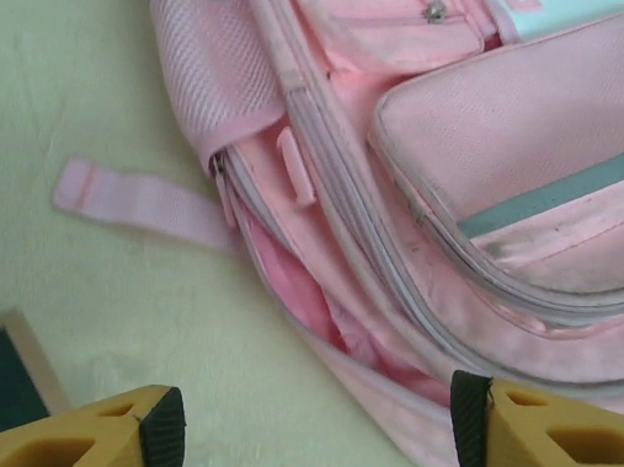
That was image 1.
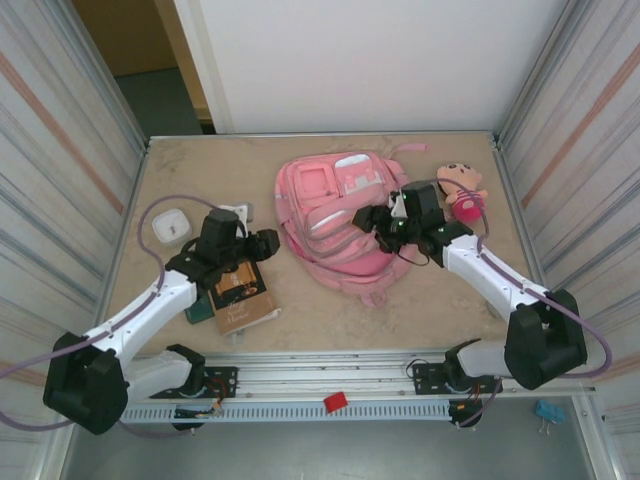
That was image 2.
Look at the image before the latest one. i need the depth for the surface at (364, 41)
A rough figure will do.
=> around 10 in
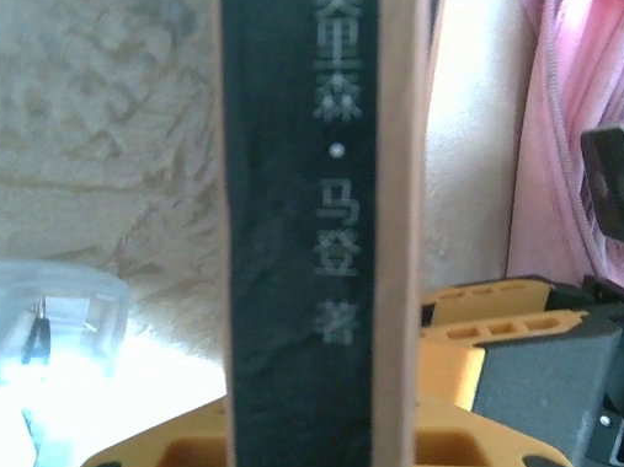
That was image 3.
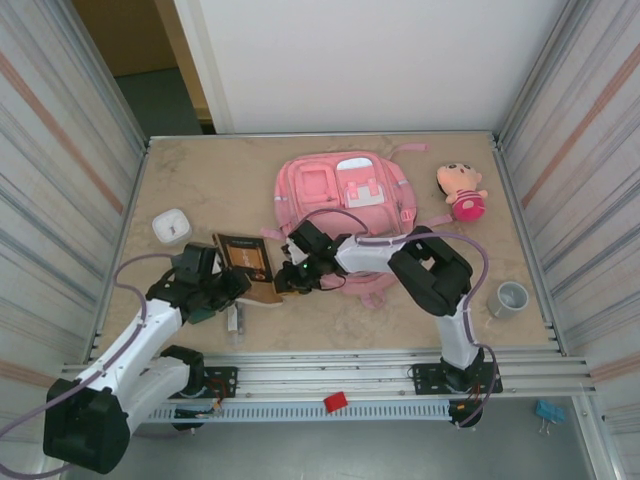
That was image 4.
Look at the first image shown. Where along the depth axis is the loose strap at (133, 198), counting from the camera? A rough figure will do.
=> around 9 in
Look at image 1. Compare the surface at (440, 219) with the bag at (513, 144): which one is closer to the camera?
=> the surface at (440, 219)
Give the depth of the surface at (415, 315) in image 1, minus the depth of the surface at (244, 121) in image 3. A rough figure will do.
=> 6 in
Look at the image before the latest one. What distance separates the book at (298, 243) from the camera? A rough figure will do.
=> around 2 in
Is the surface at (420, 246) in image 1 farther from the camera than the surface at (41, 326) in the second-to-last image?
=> yes
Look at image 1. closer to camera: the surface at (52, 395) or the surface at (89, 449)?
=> the surface at (89, 449)
